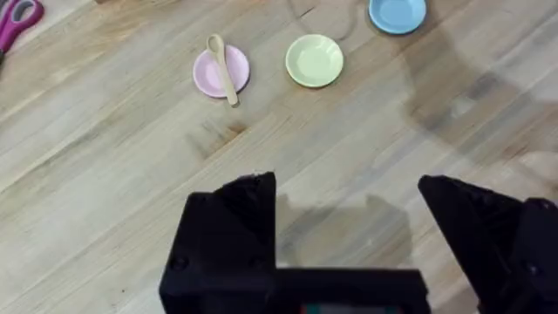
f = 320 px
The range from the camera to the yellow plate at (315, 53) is 18 in.
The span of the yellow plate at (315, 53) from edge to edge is 3 in.
